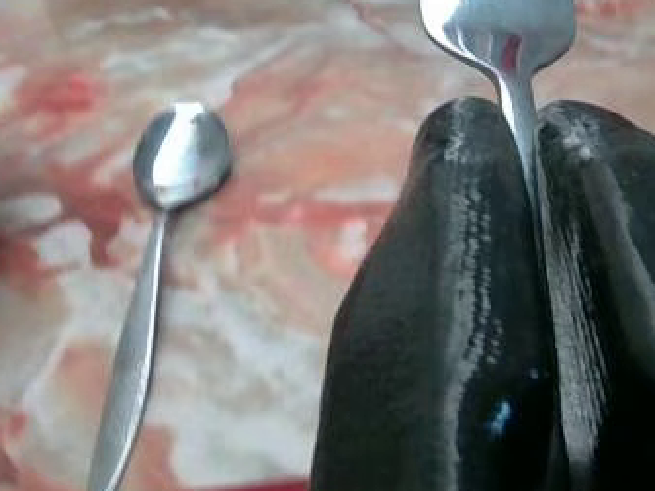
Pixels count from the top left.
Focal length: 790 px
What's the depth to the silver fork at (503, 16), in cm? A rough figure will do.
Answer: 11
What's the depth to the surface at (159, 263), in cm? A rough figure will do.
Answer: 28
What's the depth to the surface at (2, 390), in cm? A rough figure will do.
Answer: 24
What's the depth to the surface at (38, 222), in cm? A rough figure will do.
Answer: 32
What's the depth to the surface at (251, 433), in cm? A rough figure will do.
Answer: 22
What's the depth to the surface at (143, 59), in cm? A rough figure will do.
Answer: 44
